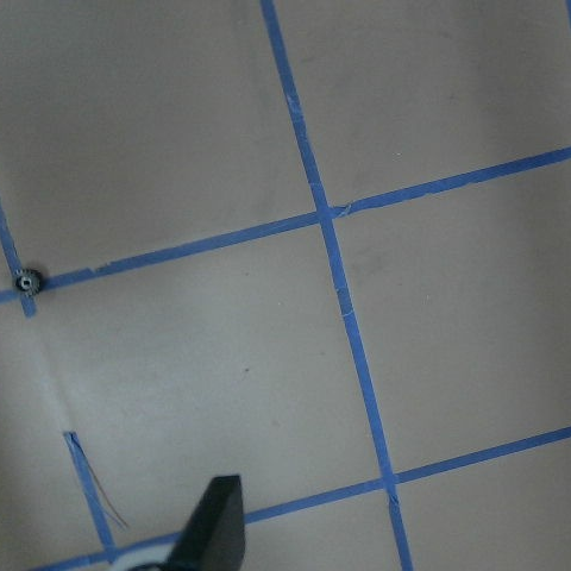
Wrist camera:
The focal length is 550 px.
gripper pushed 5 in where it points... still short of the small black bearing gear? Yes
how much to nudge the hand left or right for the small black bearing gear 10.9 in to the left
